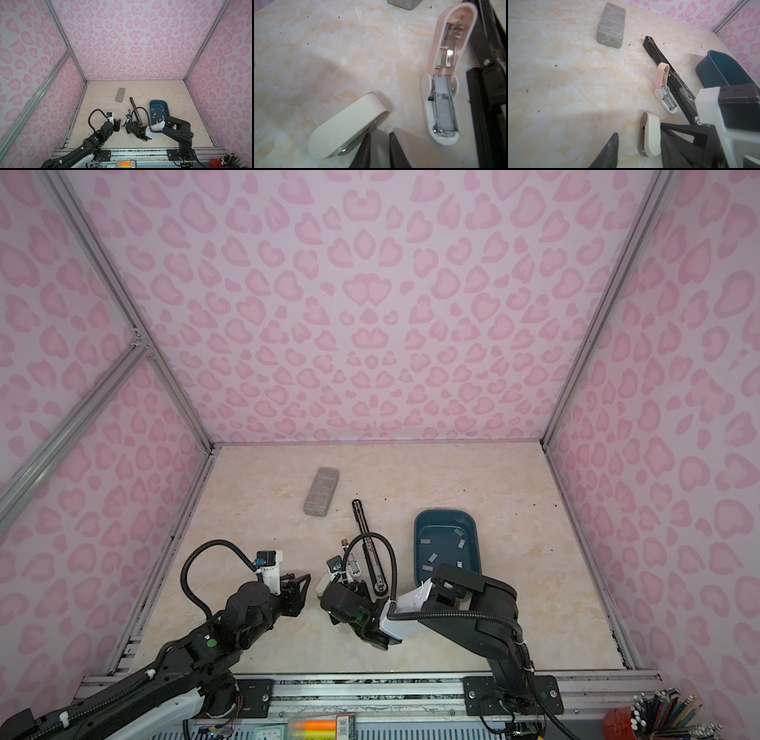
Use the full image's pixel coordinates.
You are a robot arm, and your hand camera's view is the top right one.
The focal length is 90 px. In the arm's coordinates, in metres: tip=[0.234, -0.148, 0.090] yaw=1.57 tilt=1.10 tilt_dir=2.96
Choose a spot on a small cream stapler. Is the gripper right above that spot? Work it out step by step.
Small cream stapler: pixel (651, 130)
Spot straight below the gripper: (621, 144)
Error right in the image ≈ 0.038 m
Error up in the image ≈ 0.015 m
Image right, in the arm's axes = (cos(yaw), sin(yaw)) = (cos(1.57), sin(1.57)) = (0.001, 1.000)
Image up, in the arm's axes = (-sin(yaw), cos(yaw)) = (-1.000, 0.001)
Move = error right · image right + error up · image up = 0.038 · (0.001, 1.000) + 0.015 · (-1.000, 0.001) = (-0.015, 0.038) m
Goal = tip + move = (0.234, -0.148) + (-0.015, 0.038) = (0.219, -0.110) m
Length of the move = √((-0.015)² + 0.038²) = 0.041 m
Lined up (within 0.02 m)? 0.041 ≥ 0.02, so no
